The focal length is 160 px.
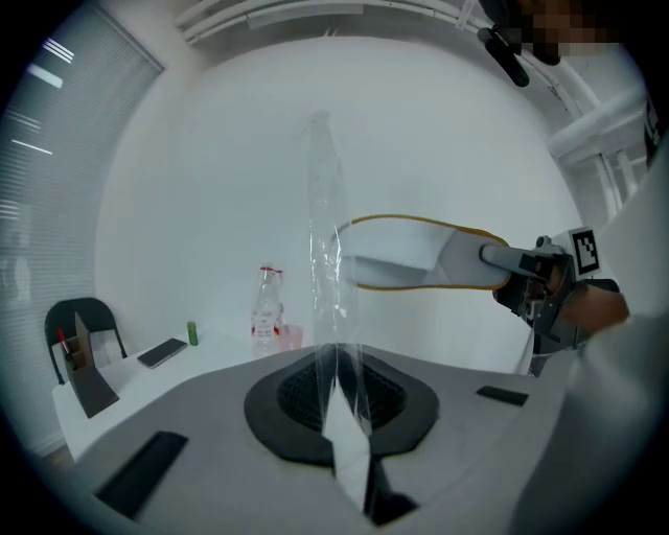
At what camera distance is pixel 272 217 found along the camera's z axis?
48.7 cm

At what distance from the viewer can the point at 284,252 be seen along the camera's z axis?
487 mm

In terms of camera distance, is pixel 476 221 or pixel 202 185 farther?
pixel 202 185

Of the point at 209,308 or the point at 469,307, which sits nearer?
the point at 469,307

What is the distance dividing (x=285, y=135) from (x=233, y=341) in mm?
786

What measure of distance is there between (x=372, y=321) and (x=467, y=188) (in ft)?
1.896

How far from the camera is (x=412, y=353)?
462 mm

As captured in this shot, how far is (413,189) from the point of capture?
452 mm

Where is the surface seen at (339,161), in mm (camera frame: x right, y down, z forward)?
(13, -343, 459)

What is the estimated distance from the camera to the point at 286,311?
1.624 feet

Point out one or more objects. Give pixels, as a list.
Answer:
- plastic bag (326,188)
- slippers (402,257)

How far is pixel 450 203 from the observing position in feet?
1.453

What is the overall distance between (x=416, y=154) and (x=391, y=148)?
9.1 cm

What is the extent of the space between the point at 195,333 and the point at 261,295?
0.941 feet

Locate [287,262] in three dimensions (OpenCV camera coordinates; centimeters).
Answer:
(-14.9, -1.3, 48.7)

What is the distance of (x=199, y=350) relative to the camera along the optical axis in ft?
1.247

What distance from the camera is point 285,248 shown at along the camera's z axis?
1.596 ft
